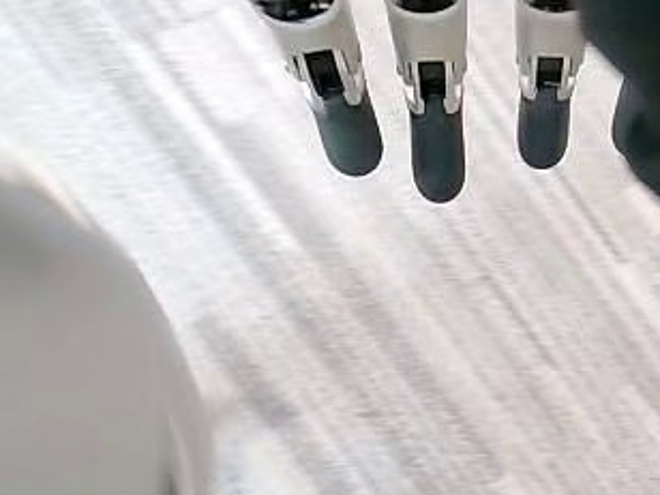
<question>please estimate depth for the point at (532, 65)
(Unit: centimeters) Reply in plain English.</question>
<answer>The z-distance from the camera to the point at (532, 65) is 14.5 centimeters.</answer>
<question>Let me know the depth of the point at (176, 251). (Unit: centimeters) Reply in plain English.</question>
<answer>The point at (176, 251) lies at roughly 58.9 centimeters from the camera.</answer>
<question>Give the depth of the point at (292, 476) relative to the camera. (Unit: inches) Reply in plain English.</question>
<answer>The z-distance from the camera to the point at (292, 476) is 22.1 inches.</answer>
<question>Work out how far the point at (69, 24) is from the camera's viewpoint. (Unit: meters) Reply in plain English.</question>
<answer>The range from the camera to the point at (69, 24) is 0.619 meters.</answer>
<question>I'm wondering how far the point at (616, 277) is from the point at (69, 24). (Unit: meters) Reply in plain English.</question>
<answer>A string stretched from the point at (69, 24) to the point at (616, 277) would measure 0.593 meters.</answer>
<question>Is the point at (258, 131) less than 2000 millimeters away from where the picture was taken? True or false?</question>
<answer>True</answer>
